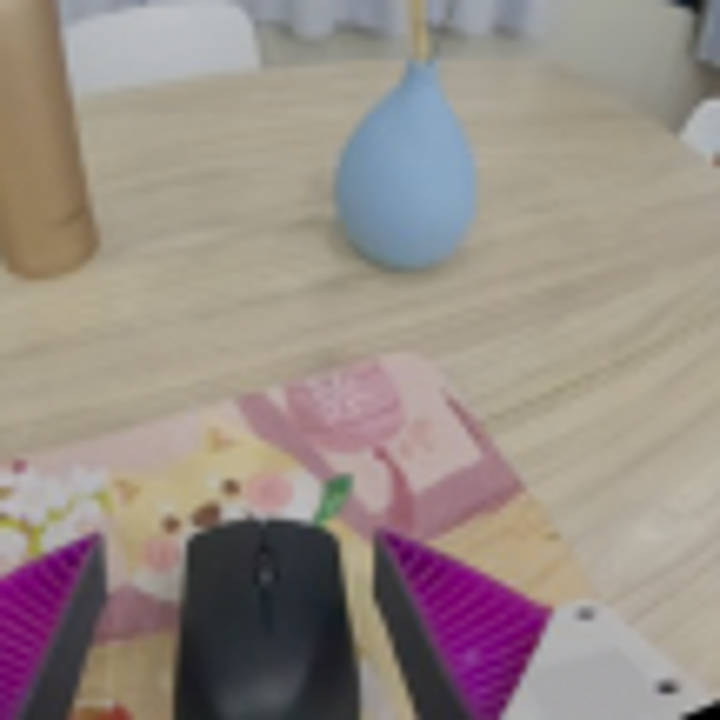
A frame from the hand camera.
Operator: Let me know how far beyond the spot at (350, 690) the spot at (536, 10) sits along the viewing direction.
Robot: Estimated 93.5 centimeters.
Operator: Let me know how far beyond the spot at (523, 623) the spot at (323, 16) sits along the viewing direction.
Robot: Estimated 77.5 centimeters.
Operator: Let me know how far beyond the spot at (130, 583) the spot at (316, 476) sits along the viewing direction.
Robot: Estimated 4.9 centimeters.
Operator: distance camera the spot at (330, 403)
Robot: The camera is 27.4 centimeters from the spot at (330, 403).
Operator: I need the actual distance from the spot at (330, 403) to the spot at (316, 476), not the on-screen one.
Robot: I'd say 4.1 centimeters.
Operator: I want to know how far the spot at (130, 583) is from the spot at (536, 10).
Robot: That's roughly 134.0 centimeters.
